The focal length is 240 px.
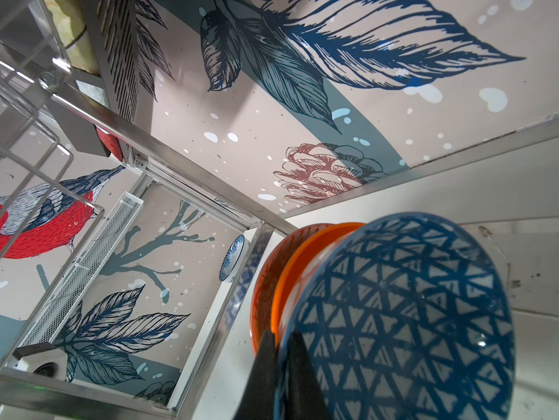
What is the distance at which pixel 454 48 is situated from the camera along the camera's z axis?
0.21m

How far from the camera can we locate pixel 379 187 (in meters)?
0.36

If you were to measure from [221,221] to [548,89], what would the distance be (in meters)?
0.80

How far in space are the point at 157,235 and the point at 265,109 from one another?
57.6 cm

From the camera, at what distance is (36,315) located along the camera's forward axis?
597 millimetres

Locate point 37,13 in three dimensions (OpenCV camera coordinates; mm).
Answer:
(-140, -106, 136)

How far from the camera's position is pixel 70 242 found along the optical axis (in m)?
0.66

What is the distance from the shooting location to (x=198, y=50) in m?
0.34

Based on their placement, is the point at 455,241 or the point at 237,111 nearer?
the point at 455,241

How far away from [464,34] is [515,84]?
65 millimetres

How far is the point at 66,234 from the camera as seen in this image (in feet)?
2.16

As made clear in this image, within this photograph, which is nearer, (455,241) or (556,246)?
(455,241)

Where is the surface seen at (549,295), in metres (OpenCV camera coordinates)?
(0.174, 0.051, 0.149)

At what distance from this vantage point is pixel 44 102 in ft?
0.54

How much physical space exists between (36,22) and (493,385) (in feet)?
1.00

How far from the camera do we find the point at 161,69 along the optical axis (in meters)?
0.40

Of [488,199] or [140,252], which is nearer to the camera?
[488,199]
